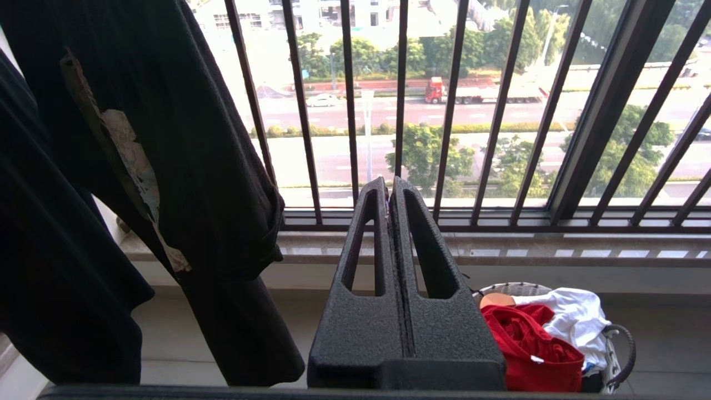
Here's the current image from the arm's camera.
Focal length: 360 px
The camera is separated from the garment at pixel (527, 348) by 80.5 cm.
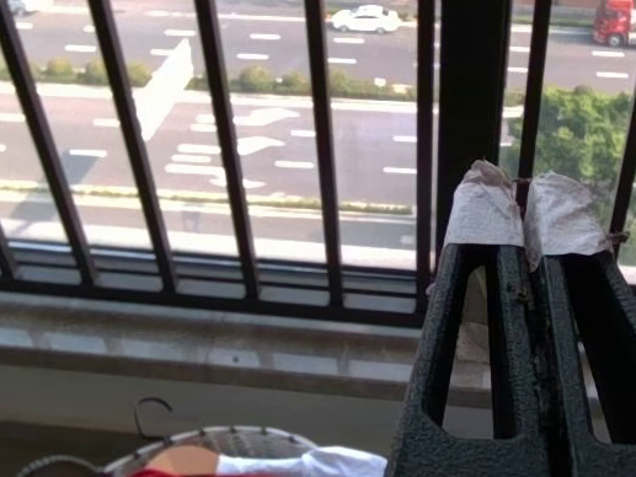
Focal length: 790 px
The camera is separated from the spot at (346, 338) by 126.9 cm.
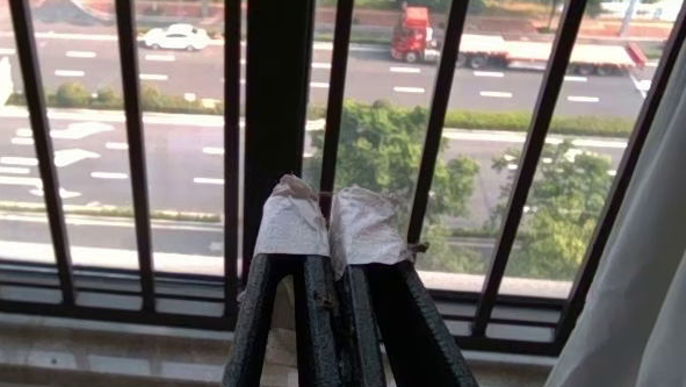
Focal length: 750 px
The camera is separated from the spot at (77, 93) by 99.8 cm.
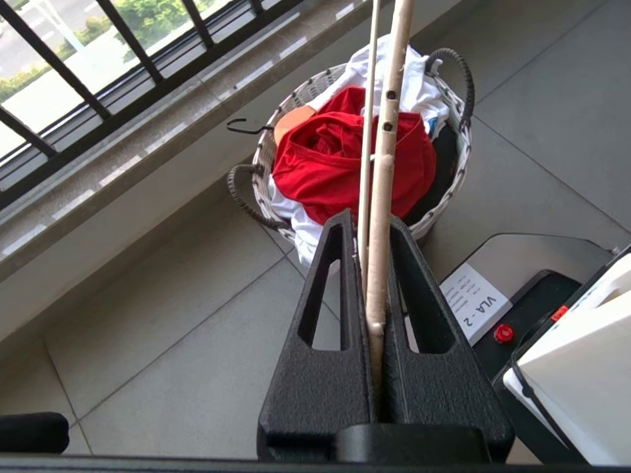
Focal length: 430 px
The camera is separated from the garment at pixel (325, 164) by 65.5 cm.
